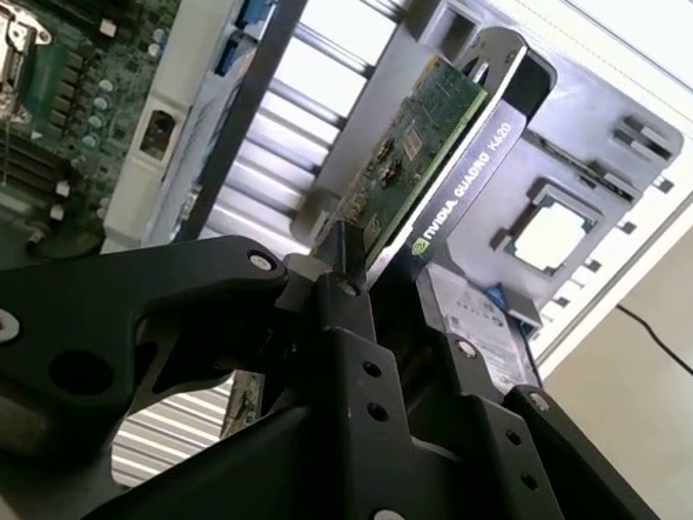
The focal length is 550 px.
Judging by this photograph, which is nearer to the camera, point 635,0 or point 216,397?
point 635,0

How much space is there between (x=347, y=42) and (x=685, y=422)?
1851 millimetres

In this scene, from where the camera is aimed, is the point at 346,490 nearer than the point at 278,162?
Yes

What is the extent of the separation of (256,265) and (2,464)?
5.4 cm

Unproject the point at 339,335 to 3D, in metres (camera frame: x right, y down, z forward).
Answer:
(-0.001, 0.013, 0.093)

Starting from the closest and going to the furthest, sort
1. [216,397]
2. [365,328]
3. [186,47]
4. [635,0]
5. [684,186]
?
1. [365,328]
2. [186,47]
3. [635,0]
4. [684,186]
5. [216,397]

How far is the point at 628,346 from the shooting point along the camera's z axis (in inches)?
61.40

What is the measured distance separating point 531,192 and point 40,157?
349mm

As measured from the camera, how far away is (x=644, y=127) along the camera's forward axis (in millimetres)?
357

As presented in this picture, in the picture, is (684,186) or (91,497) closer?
(91,497)

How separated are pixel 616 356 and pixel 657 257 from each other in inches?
51.04

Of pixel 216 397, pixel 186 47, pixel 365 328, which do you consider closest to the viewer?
pixel 365 328

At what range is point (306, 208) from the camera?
0.415 meters

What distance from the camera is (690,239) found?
1.391m

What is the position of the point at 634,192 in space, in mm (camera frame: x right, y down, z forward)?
(208, -49, 390)

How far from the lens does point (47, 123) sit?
0.364 metres

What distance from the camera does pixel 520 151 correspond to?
0.389 meters

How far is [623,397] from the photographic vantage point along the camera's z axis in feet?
5.417

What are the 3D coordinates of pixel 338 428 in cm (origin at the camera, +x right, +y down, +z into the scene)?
(-0.1, 2.3, 7.3)

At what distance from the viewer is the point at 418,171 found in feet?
0.421

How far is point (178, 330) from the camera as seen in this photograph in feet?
0.301

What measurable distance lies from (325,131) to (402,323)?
28.2 cm

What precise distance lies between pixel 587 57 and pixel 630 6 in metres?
0.037
